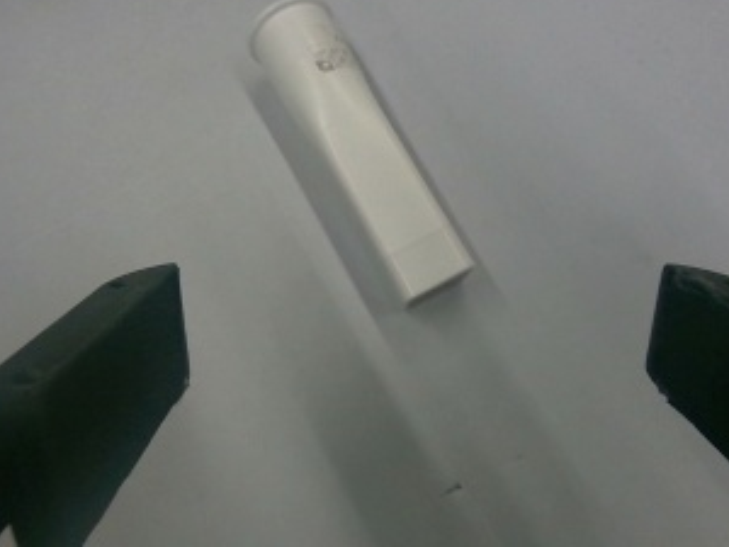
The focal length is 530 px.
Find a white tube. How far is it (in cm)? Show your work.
Pixel: (302, 52)
Edge pixels: (329, 163), (392, 126)
Span in pixels = √((392 − 329)² + (163 − 126)²) = 73 px
True span ≈ 2.0 cm
Depth = focal length × true span ÷ span in pixels = 530 × 2.0 ÷ 73 = 14.5 cm
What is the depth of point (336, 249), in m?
0.150
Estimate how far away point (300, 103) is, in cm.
14.9
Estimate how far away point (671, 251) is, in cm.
14.4
